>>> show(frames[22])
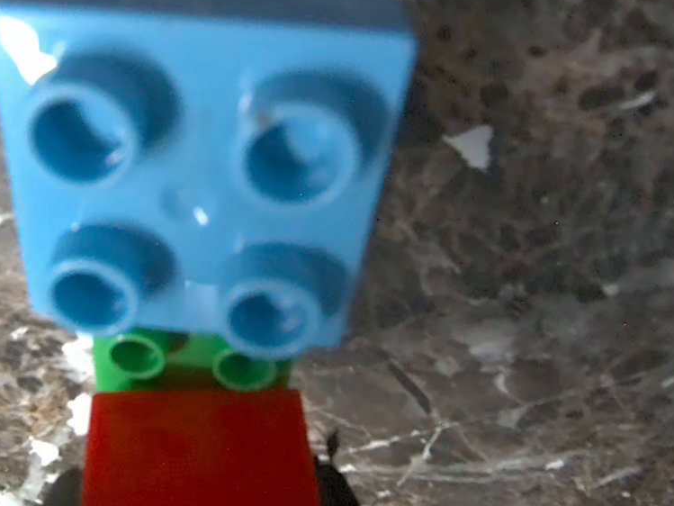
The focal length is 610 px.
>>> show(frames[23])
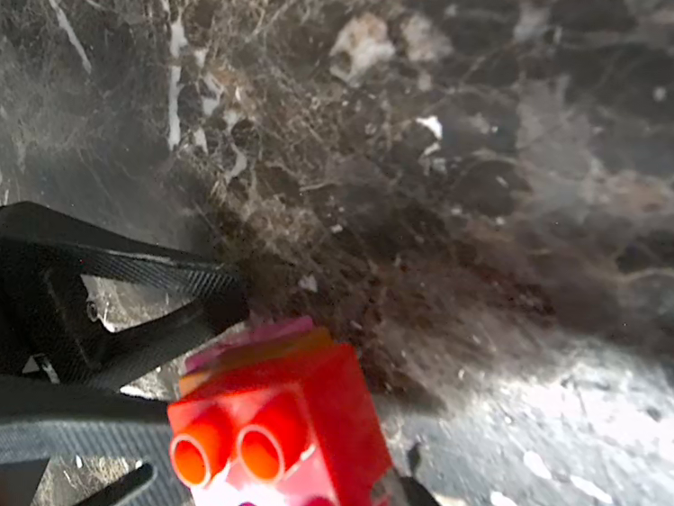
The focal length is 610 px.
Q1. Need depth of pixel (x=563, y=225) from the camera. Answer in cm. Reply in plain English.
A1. It's roughly 12.0 centimetres from the lens.

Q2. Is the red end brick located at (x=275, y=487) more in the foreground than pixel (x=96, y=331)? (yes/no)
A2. Yes.

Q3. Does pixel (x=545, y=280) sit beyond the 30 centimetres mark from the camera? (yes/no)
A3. No.

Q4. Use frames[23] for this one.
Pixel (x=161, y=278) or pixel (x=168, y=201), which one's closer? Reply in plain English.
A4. Pixel (x=161, y=278), I think.

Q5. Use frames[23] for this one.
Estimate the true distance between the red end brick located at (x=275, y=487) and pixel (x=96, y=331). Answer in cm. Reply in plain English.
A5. Around 10.3 centimetres.

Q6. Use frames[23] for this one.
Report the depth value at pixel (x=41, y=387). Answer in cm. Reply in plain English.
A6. The camera is 12.3 centimetres from pixel (x=41, y=387).

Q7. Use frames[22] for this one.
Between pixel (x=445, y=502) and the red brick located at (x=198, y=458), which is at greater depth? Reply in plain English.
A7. Probably pixel (x=445, y=502).

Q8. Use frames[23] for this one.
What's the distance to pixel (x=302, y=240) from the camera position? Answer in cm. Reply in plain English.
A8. Somewhere near 16.2 centimetres.

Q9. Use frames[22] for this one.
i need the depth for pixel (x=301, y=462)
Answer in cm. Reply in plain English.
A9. Looks like 8.7 centimetres.

